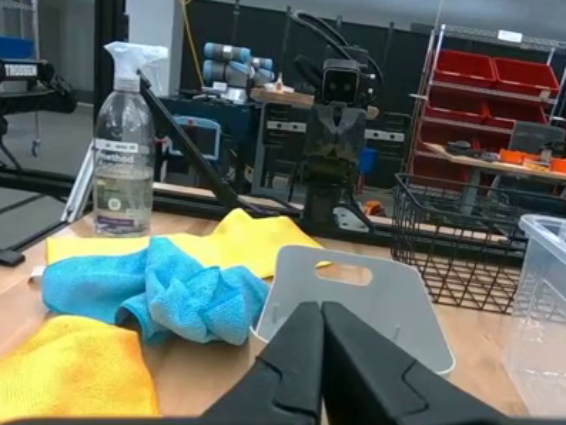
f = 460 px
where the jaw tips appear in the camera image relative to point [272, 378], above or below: Above
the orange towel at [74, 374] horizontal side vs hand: Left
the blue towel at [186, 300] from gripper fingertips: 30 centimeters
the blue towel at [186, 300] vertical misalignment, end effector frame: Down by 13 centimeters
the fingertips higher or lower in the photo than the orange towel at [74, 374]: Higher
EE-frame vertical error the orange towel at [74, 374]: Down by 13 centimeters
